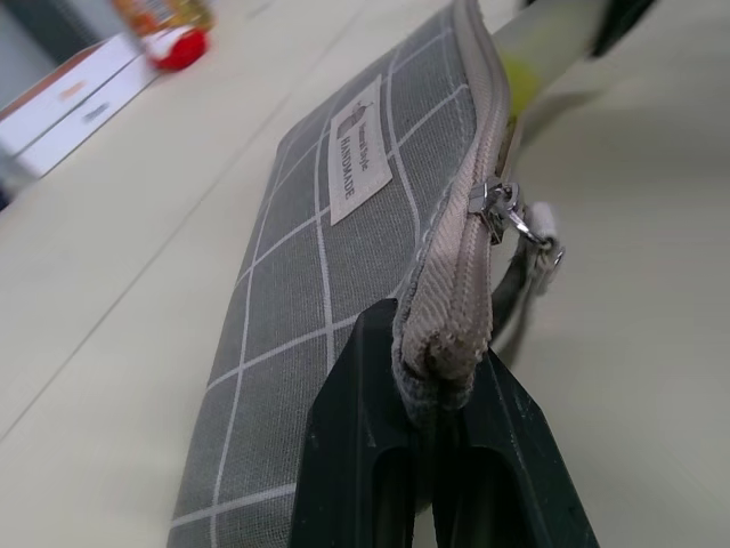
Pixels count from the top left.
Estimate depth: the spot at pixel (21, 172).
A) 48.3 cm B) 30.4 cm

A

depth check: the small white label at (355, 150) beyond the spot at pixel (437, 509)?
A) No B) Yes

B

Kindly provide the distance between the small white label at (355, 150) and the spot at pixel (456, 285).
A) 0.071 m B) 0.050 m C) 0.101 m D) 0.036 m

C

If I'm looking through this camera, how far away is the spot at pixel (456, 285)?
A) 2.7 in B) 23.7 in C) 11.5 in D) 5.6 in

A

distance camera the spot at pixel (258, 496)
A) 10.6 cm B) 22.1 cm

A

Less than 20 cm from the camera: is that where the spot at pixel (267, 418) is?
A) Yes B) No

A

